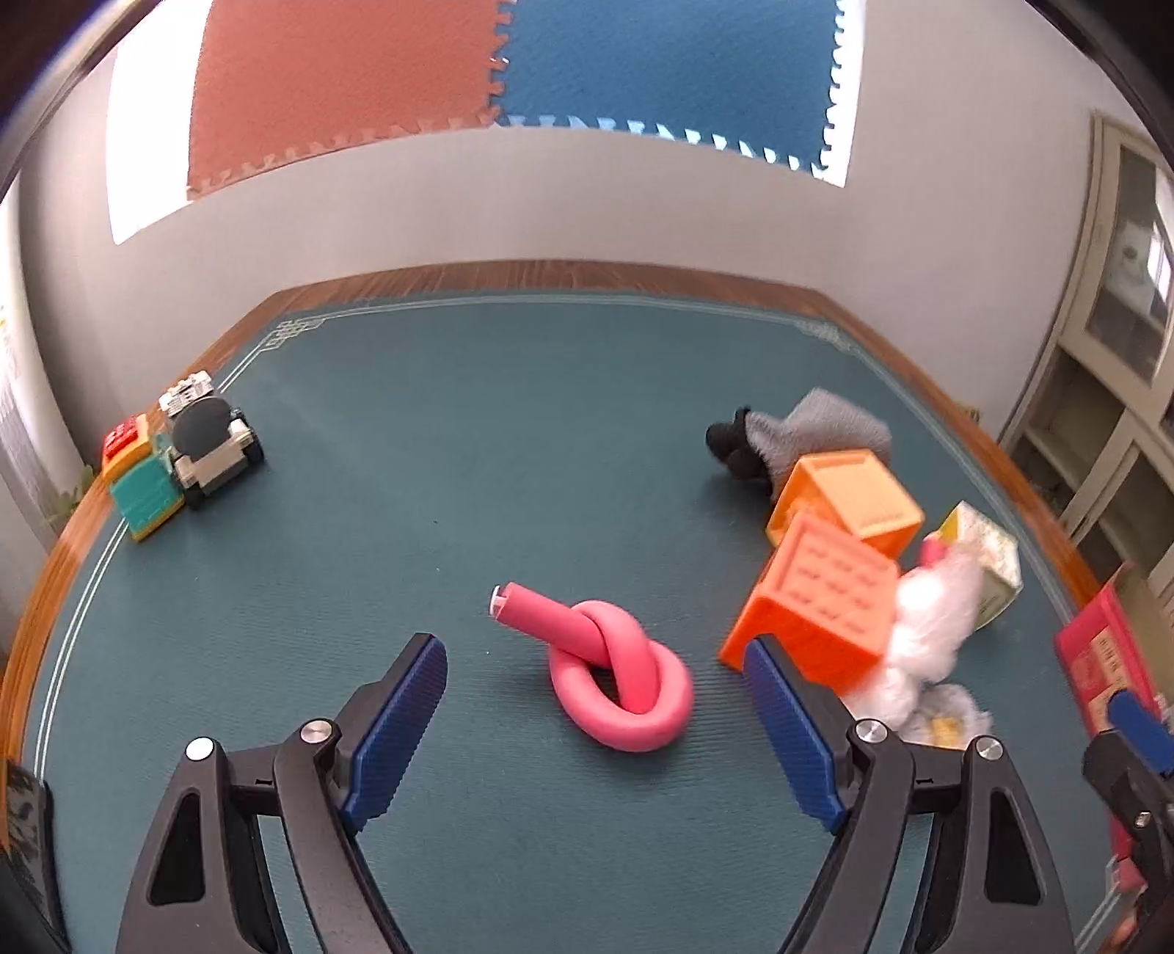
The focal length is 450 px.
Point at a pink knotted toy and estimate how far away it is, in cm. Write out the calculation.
Location: (601, 634)
Edges: (557, 695), (629, 614)
Size in pixels = √((629 - 557)² + (695 - 614)²) = 108 px
Physical size ≈ 4.0 cm
Distance from the camera = focal length × physical size / size in pixels = 450 × 4.0 / 108 = 16.7 cm
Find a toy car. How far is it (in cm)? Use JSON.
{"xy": [213, 442], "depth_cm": 20.5}
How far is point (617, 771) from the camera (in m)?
0.15
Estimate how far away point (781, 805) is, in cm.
13.7
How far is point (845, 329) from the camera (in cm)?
53.5
